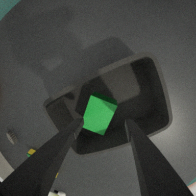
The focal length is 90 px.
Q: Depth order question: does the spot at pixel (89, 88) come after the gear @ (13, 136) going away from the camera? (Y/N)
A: N
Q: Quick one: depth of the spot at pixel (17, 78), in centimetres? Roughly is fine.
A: 17 cm
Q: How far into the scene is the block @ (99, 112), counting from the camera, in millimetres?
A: 124 mm
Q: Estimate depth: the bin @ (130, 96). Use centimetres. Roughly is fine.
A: 14 cm
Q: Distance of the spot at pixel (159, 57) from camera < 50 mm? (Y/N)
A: N
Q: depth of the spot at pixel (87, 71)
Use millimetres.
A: 140 mm
